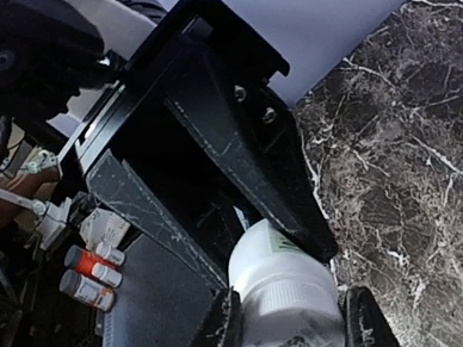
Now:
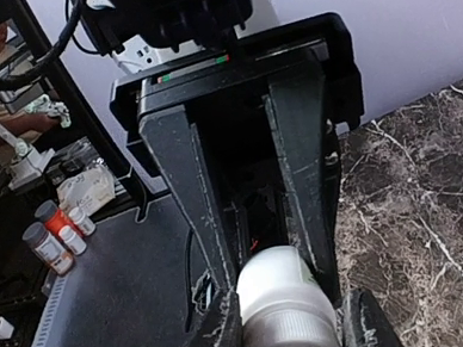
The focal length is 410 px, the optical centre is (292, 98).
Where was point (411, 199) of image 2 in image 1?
[400, 122]
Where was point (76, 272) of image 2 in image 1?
[120, 303]
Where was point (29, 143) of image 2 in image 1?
[44, 200]
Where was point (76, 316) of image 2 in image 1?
[131, 345]
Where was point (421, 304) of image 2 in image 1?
[438, 224]
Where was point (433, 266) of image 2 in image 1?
[440, 182]
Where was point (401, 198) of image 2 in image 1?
[390, 124]
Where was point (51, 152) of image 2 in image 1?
[68, 200]
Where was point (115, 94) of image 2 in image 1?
moved
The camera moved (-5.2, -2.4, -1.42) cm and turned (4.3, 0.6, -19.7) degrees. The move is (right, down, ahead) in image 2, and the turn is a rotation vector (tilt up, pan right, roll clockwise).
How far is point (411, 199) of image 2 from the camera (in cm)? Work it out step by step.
In image 1: (400, 122)
Lens distortion: too large to triangulate
Depth by eye ≈ 53.5 cm
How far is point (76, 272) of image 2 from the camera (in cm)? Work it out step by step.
In image 1: (120, 303)
Lens distortion: too large to triangulate
Depth by eye ≈ 67.4 cm
